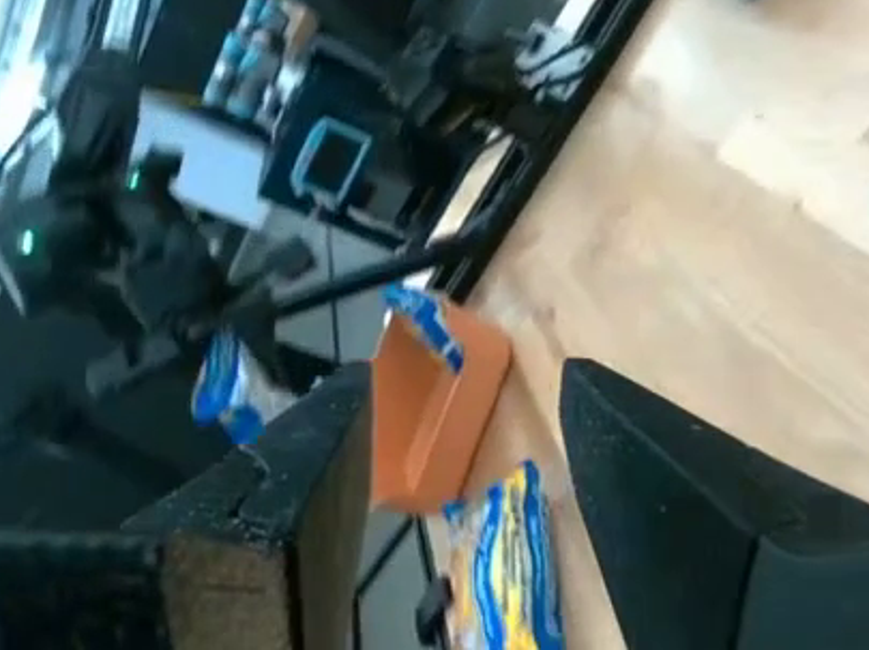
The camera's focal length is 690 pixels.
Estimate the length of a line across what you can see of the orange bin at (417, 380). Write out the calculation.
Real size ≈ 18.3 cm
Edge pixels: (386, 505), (462, 309)
Size in the image = sqrt((462 - 386)^2 + (505 - 309)^2) = 210 px
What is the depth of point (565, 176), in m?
0.669
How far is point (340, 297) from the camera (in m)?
0.747
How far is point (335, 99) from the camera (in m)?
2.708
